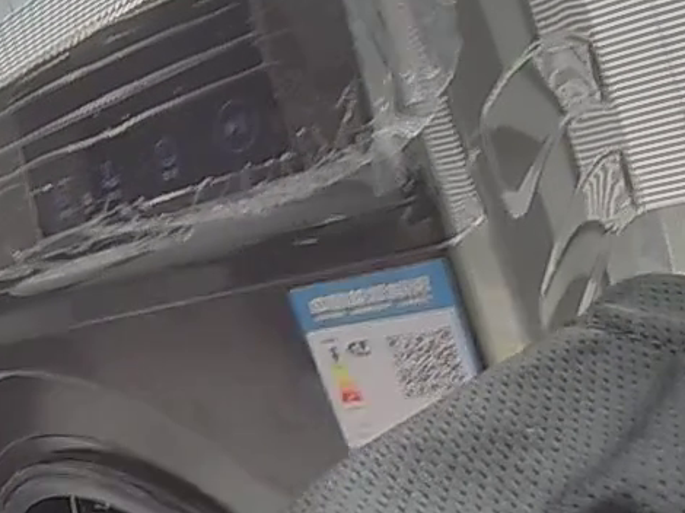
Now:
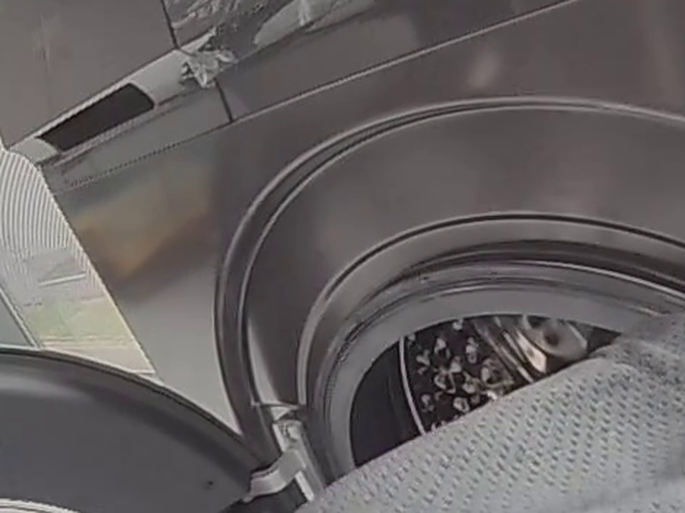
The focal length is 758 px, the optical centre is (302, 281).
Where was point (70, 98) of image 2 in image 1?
out of view
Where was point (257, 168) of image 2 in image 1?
out of view
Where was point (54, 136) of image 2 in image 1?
out of view
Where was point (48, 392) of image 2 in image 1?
out of view
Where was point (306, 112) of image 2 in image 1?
out of view
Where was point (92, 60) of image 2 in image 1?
out of view
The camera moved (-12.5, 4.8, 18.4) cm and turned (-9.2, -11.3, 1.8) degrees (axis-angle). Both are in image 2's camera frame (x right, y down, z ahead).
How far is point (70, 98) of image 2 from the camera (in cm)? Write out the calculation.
Same point in image 1: out of view, so can't triangulate
Depth by eye: about 38.9 cm
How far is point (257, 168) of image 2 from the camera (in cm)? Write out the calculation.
Same point in image 1: out of view, so can't triangulate
Depth by eye: about 34.2 cm
